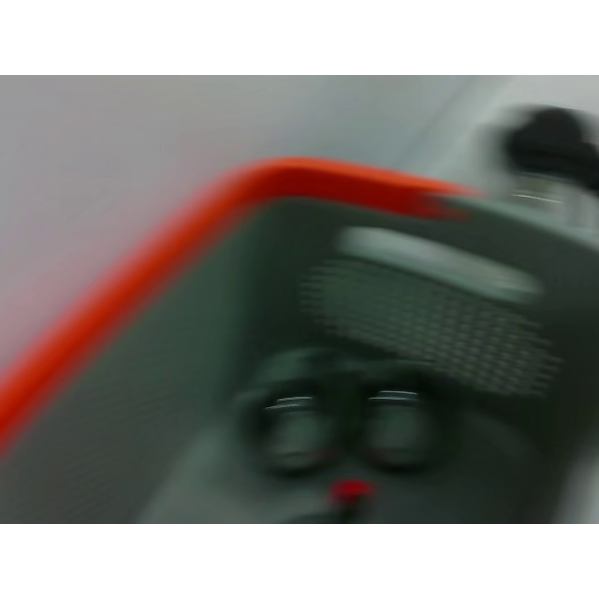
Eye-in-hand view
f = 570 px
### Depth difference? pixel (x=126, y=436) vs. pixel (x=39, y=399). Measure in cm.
6.5

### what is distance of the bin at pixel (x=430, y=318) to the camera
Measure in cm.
39.9

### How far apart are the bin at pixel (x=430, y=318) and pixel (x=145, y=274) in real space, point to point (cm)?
19.9

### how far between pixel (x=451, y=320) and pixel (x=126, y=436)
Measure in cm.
22.4

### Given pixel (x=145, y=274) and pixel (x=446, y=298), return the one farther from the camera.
pixel (x=446, y=298)

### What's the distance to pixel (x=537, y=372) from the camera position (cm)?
38.0

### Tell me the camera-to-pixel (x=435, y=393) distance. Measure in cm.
43.3

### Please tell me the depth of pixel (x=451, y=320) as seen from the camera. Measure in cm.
39.0

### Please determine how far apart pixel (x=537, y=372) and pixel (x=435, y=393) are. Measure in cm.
7.8

